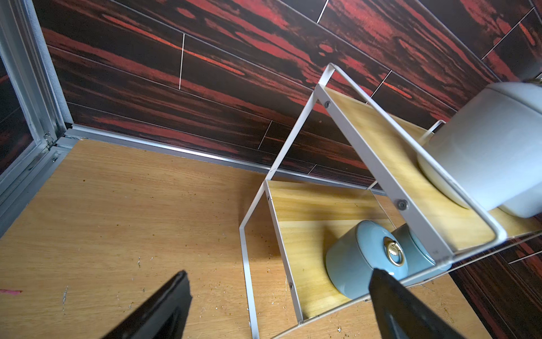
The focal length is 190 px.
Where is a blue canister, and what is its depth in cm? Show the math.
Position in the image: (367, 249)
Edges: (327, 273), (398, 242)
Size in pixels = √((398 − 327)² + (273 − 242)²) = 77 px
Real size ≈ 9.7 cm
Distance from the camera = focal length × real size / size in pixels = 190 × 9.7 / 77 = 23.9 cm
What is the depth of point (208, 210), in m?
0.438
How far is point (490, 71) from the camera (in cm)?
50.8
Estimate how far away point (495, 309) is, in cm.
59.3
